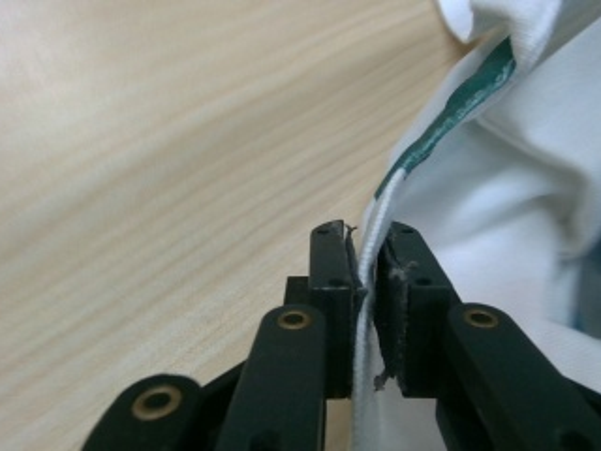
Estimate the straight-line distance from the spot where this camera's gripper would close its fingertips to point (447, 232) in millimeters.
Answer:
74

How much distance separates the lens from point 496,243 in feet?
0.561

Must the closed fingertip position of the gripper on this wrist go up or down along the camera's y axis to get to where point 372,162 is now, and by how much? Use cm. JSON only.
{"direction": "up", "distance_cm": 3.6}

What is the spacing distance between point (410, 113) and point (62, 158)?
158mm

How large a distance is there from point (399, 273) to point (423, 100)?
0.147 metres

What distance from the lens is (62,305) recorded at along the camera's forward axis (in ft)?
0.496

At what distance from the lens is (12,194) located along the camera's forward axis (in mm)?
169

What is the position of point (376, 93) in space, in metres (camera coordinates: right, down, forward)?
(0.039, -0.067, 0.204)

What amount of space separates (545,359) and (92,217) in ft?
0.532

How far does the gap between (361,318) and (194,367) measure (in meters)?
0.080

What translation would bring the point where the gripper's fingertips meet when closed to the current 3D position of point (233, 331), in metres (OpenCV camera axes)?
(-0.041, 0.031, 0.037)

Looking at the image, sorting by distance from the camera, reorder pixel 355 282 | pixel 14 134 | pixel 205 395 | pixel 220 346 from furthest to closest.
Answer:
pixel 14 134 → pixel 220 346 → pixel 355 282 → pixel 205 395

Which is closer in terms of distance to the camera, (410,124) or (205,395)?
(205,395)

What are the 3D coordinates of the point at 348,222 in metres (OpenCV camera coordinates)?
(0.020, -0.001, 0.171)

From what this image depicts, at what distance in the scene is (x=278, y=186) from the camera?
17.7 cm

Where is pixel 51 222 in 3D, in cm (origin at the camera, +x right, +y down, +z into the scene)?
(-9.7, -0.1, 16.5)

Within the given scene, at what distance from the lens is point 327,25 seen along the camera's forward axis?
0.223 meters

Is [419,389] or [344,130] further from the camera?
[344,130]

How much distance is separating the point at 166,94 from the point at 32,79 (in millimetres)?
60

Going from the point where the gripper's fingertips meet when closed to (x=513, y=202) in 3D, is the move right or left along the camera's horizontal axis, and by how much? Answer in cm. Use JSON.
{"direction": "right", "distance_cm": 7.7}

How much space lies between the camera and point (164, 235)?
6.49 inches

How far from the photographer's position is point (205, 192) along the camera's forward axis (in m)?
0.174

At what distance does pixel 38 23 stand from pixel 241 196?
0.466ft

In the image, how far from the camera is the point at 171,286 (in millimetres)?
156

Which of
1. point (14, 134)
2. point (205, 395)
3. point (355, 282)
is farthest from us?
point (14, 134)

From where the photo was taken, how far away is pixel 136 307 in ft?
0.498

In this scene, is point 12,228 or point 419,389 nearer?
point 419,389
